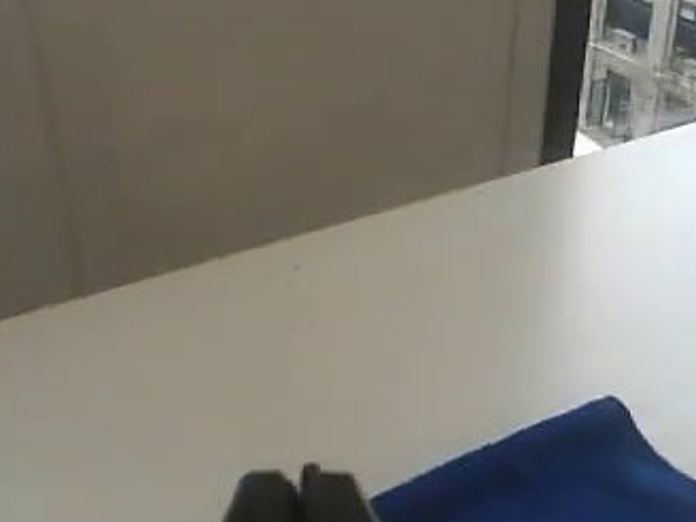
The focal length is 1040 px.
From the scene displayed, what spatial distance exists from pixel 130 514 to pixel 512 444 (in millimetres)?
209

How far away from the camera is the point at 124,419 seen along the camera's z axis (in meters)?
0.631

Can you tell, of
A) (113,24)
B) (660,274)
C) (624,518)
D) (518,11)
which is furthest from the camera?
(518,11)

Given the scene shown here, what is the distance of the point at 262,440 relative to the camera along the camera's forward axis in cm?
60.9

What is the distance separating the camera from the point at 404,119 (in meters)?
1.253

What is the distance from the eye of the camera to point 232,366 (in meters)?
0.677

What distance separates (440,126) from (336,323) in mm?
618

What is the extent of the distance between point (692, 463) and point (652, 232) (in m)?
0.276

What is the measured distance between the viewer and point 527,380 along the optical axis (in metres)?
0.652

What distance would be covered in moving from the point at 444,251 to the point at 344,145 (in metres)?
0.440

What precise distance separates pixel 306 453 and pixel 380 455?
43mm

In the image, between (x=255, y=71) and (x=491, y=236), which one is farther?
(x=255, y=71)

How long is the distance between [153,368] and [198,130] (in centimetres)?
47.0

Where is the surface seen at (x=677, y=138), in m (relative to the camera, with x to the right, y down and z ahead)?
(0.298, -0.111, 0.974)

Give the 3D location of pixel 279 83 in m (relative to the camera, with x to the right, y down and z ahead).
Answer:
(-0.075, -0.192, 1.132)

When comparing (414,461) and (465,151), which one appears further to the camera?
(465,151)

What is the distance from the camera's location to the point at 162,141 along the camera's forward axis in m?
1.079

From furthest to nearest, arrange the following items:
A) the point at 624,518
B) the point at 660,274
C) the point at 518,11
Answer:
the point at 518,11 → the point at 660,274 → the point at 624,518

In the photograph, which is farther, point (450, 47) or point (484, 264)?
point (450, 47)

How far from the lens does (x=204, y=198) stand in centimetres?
114.0

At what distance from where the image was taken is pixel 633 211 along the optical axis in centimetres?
84.8

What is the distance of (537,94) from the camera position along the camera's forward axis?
1.355 m

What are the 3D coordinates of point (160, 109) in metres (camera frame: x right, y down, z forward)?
(-0.193, -0.156, 1.063)
